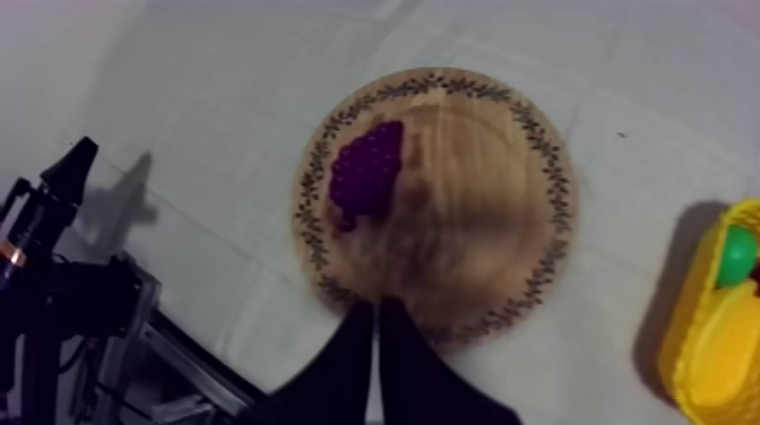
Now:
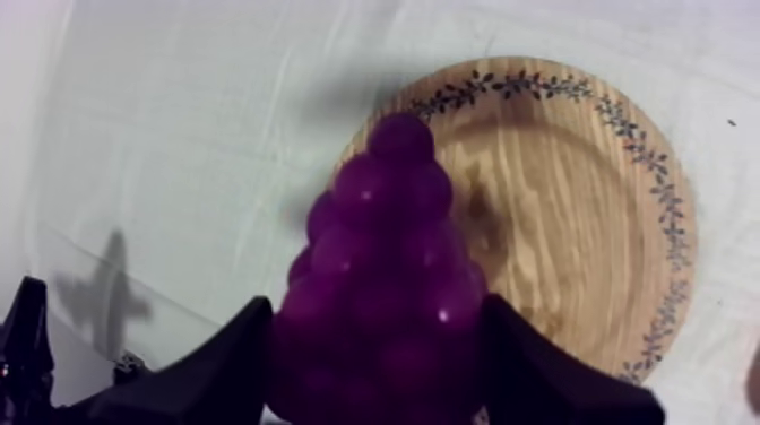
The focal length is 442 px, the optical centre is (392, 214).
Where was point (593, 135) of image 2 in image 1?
[504, 126]
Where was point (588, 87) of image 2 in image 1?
[507, 95]
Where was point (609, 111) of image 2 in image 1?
[519, 112]
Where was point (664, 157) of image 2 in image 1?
[557, 148]
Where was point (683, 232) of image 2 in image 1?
[566, 204]
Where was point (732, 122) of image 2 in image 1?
[622, 134]
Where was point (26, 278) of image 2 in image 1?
[83, 138]
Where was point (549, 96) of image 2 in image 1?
[478, 97]
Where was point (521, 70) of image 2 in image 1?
[463, 78]
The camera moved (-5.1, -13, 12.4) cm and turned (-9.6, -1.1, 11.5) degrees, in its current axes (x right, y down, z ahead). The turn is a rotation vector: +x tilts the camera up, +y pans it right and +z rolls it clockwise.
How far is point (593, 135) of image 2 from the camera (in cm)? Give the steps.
In image 1: (504, 126)
Lens distortion: too large to triangulate
Depth by eye ≈ 30.1 cm
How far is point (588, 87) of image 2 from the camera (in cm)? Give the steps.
In image 1: (507, 95)
Lens distortion: too large to triangulate
Depth by eye ≈ 29.7 cm
